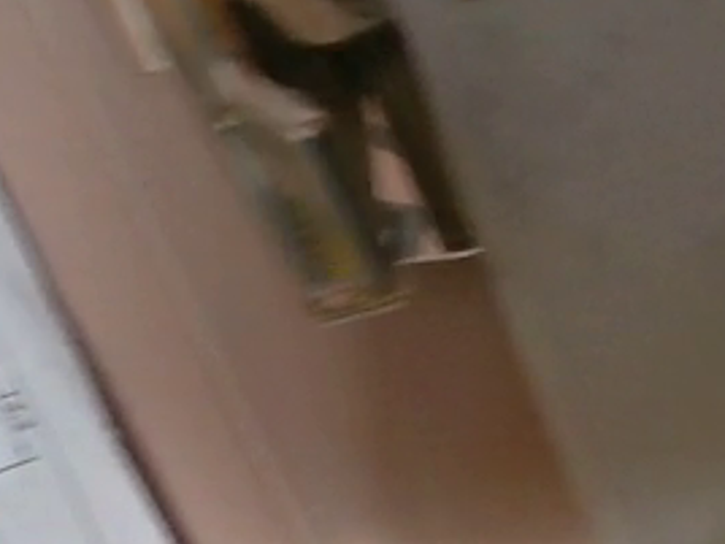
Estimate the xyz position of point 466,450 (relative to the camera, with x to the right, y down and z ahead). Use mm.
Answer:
(8, 14, 84)

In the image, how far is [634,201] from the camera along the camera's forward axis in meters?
0.066

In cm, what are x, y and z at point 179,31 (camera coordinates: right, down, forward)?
(-1.4, -1.8, 8.2)

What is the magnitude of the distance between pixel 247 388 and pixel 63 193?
0.085 ft

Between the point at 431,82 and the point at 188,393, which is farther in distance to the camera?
the point at 188,393

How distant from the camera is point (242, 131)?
8.2 cm

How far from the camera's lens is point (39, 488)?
130 millimetres

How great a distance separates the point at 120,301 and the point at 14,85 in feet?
0.072

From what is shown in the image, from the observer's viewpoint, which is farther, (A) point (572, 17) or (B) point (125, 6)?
(B) point (125, 6)

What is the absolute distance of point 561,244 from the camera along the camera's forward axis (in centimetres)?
7.0

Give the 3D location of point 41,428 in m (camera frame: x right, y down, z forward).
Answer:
(-0.038, 0.018, 0.124)

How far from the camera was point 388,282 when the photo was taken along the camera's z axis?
0.265 ft

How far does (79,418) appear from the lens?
0.383 ft

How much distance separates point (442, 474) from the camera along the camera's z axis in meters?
0.086

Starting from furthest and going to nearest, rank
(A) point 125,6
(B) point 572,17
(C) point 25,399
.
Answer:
(C) point 25,399, (A) point 125,6, (B) point 572,17

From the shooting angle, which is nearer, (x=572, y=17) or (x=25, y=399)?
(x=572, y=17)

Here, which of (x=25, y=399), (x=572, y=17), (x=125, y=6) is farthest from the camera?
(x=25, y=399)

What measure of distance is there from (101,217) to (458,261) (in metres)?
0.039

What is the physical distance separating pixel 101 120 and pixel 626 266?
5.0 centimetres

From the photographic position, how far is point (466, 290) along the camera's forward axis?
78 mm

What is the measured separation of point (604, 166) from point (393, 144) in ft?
0.052

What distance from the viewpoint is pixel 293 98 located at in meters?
0.079
